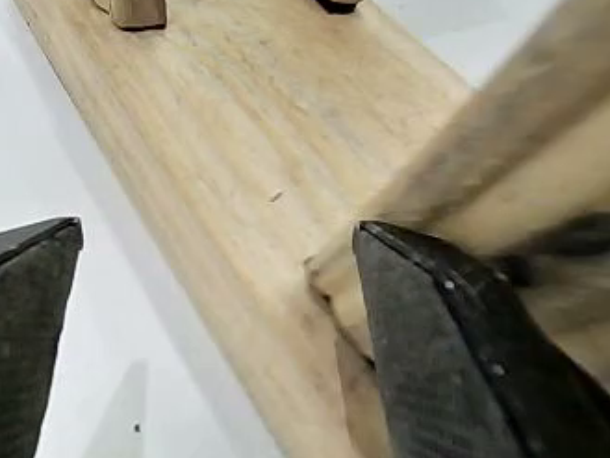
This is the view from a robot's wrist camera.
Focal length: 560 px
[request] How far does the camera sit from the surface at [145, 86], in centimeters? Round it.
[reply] approx. 17 cm
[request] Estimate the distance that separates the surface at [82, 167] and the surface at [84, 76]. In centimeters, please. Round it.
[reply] approx. 3 cm
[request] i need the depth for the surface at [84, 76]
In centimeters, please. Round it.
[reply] approx. 18 cm
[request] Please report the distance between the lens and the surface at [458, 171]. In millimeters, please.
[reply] approx. 91 mm
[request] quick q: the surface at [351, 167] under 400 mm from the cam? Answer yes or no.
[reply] yes
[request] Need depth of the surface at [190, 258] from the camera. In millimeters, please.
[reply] approx. 149 mm
